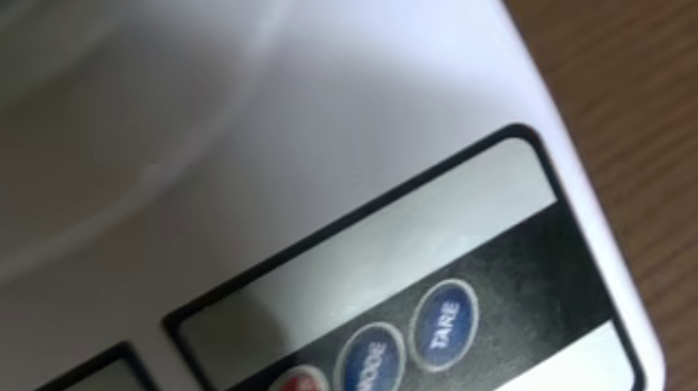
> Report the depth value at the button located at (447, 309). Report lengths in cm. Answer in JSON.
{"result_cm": 12.1}
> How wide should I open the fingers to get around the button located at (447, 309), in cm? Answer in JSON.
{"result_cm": 1.1}
